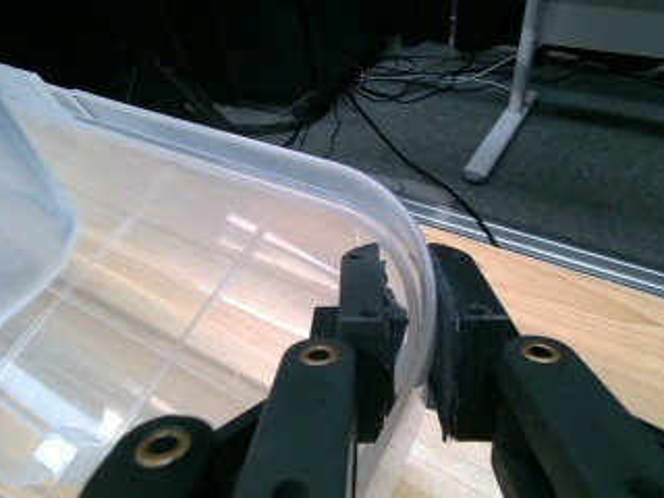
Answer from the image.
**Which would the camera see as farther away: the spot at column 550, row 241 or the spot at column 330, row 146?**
the spot at column 330, row 146

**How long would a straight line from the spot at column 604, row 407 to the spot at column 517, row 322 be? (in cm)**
approximately 18.6 centimetres

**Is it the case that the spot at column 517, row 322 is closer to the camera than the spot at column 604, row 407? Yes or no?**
no

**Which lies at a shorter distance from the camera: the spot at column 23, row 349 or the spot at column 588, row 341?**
the spot at column 588, row 341

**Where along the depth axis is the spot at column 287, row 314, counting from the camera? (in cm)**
approximately 24.7 centimetres

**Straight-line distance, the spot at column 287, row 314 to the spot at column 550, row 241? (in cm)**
approximately 103.4 centimetres

